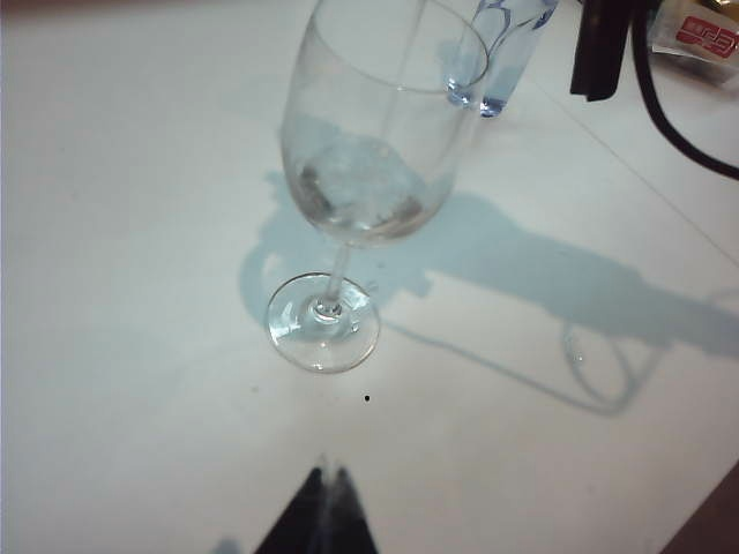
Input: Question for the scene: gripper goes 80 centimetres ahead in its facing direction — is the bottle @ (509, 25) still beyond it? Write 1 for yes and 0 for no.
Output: 0
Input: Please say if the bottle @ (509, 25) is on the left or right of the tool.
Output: right
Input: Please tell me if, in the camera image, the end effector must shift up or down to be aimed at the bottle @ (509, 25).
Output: up
